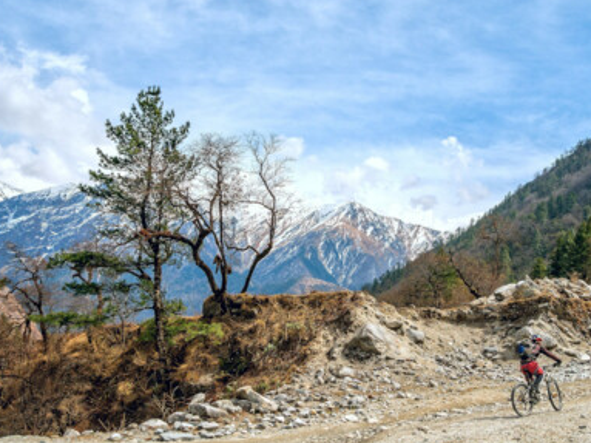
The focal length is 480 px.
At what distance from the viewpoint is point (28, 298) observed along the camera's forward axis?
3111cm

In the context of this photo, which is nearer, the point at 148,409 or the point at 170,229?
the point at 148,409

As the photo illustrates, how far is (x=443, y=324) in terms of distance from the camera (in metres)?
20.8

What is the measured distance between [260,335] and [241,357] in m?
1.18

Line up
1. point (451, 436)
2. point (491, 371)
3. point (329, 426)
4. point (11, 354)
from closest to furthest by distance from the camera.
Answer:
point (451, 436)
point (329, 426)
point (491, 371)
point (11, 354)

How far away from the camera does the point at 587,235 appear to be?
62.1 metres

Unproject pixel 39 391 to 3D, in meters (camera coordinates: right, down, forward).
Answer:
(-11.33, 7.69, 22.26)

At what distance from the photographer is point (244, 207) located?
2677 cm

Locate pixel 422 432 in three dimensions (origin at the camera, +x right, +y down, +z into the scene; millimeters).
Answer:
(2849, 4777, 10211)

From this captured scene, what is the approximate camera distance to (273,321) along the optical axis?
2053 cm

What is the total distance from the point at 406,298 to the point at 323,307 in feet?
104

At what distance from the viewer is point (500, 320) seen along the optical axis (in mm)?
20337

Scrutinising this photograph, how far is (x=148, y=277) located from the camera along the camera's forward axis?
811 inches

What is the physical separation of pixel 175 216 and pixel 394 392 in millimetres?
11860

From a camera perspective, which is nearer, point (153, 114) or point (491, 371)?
point (491, 371)

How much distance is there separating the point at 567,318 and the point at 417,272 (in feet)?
95.5

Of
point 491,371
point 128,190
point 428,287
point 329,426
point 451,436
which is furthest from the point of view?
point 428,287

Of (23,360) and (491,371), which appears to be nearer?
(491,371)

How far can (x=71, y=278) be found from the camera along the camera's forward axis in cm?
2553

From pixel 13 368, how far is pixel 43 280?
30.1ft

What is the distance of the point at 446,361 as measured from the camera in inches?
699

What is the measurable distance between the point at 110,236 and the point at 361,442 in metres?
14.4

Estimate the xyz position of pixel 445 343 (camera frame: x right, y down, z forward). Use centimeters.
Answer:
(630, 515, 1936)
